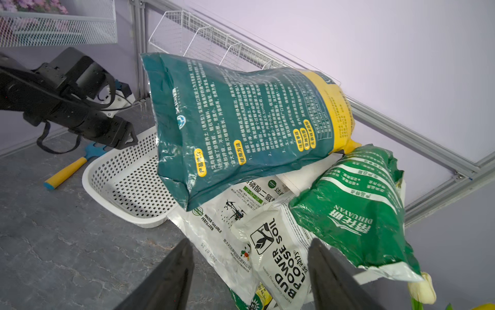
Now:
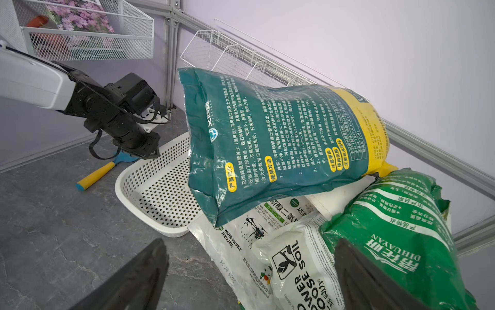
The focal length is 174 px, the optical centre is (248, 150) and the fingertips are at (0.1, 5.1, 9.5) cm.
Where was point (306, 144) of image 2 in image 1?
[275, 127]
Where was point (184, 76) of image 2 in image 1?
[148, 62]
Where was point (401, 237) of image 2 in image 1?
[358, 205]
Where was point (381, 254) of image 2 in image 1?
[342, 222]
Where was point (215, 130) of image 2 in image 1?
[183, 117]
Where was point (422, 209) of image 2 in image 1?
[376, 179]
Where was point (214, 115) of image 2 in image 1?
[181, 101]
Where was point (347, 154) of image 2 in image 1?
[314, 134]
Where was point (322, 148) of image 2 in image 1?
[290, 129]
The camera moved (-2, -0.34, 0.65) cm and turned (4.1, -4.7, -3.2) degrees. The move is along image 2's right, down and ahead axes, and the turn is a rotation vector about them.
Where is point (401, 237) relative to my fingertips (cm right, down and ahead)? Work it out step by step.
In image 1: (358, 205)
Lens distortion: small
Without the rotation = (358, 205) rotated by (-4.1, 4.7, 3.2) degrees = (379, 230)
Parallax in x = 379 - 401 = -22 px
Pixels from centre = 379 - 248 = 131 px
Depth = (focal length * move right - pixels from centre * move ahead) / parallax = (174 * (-2) - 131 * 0.65) / (-22) = (-348 - 85.15) / (-22) = -433.15 / (-22) = 19.7 cm
Right of the camera ~ 17.3 cm
Down from the camera ~ 9.3 cm
From the fingertips = (right, down, depth) - fingertips = (17.3, 9.3, 19.7) - (0.1, 5.1, 9.5) = (17.2, 4.2, 10.2) cm
Would closing now pinch that exact spot? no
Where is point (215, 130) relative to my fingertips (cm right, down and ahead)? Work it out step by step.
In image 1: (183, 117)
Lens distortion: small
Without the rotation = (183, 117) rotated by (-4.1, 4.7, 3.2) degrees = (201, 127)
Parallax in x = 201 - 215 = -14 px
Pixels from centre = 201 - 248 = -47 px
Depth = (focal length * move right - pixels from centre * move ahead) / parallax = (174 * (-2) - (-47) * 0.65) / (-14) = (-348 - (-30.55)) / (-14) = -317.45 / (-14) = 22.7 cm
Right of the camera ~ -4.3 cm
Down from the camera ~ -2.4 cm
From the fingertips = (right, down, depth) - fingertips = (-4.3, -2.4, 22.7) - (0.1, 5.1, 9.5) = (-4.4, -7.5, 13.2) cm
Would closing now pinch that exact spot? no
